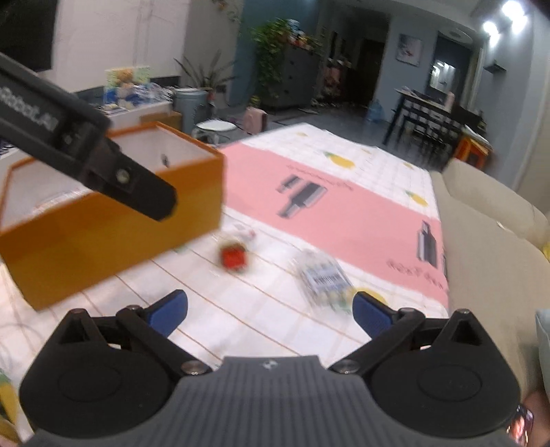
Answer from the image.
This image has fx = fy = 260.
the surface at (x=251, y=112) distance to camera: 2.01 m
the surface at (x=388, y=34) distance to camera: 3.37 m
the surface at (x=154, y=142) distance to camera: 0.42 m
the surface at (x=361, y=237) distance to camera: 0.42 m
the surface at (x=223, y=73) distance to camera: 2.28 m
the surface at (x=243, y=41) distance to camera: 2.22 m
